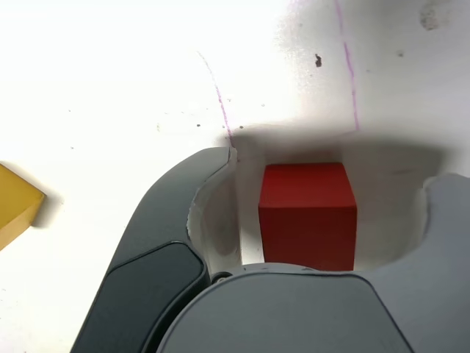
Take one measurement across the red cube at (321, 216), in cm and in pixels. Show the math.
Real span ≈ 4.0 cm
Edge pixels: (259, 216), (356, 216)
Span in pixels = 356 - 259 = 97 px
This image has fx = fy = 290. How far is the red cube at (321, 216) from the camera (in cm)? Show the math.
Distance from the camera = focal length · real span / span in pixels = 290 · 4.0 / 97 = 12.0 cm
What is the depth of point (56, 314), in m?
0.275
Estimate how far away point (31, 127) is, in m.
0.173
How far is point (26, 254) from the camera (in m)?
0.237
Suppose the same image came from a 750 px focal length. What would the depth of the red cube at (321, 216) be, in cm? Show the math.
Distance from the camera = focal length · real span / span in pixels = 750 · 4.0 / 97 = 30.9 cm
